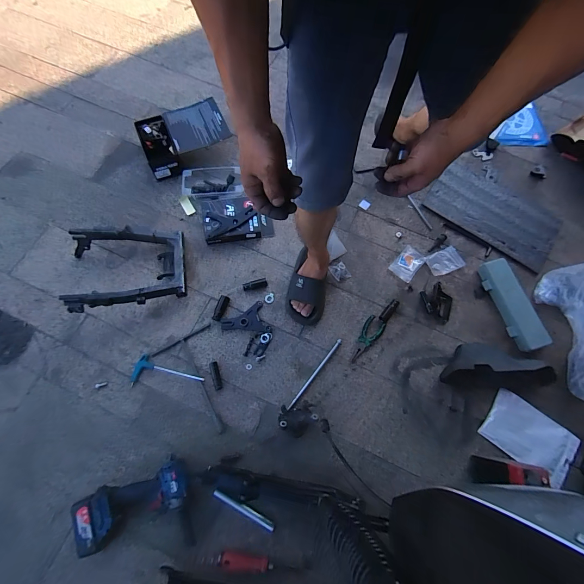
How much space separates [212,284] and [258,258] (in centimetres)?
16.3

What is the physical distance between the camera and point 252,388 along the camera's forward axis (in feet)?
2.811

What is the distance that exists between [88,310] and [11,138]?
0.709 metres

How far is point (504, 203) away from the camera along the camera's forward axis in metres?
1.092

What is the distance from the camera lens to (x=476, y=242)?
3.356ft

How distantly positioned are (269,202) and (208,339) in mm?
557

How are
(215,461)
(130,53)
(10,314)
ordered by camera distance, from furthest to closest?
(130,53) > (10,314) > (215,461)

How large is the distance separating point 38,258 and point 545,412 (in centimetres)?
152.0

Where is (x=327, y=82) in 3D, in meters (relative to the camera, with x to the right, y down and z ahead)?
(0.054, -0.322, 0.478)

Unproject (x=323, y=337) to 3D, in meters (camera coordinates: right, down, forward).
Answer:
(0.091, 0.133, 0.907)

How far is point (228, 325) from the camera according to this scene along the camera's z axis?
0.903 metres

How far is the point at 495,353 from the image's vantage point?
2.876 ft

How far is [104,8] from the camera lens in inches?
52.21

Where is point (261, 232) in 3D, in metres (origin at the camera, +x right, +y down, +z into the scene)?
(-0.098, -0.193, 1.008)

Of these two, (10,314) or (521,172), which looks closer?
(10,314)

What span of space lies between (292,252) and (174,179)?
48.5 cm

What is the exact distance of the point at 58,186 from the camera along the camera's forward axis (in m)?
1.013

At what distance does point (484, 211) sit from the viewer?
1071mm

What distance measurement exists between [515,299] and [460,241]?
0.242 m

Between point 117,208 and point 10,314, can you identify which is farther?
point 117,208

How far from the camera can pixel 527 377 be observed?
0.884m

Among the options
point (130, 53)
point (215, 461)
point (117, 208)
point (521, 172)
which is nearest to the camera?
point (215, 461)

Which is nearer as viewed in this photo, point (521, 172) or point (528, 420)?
point (528, 420)
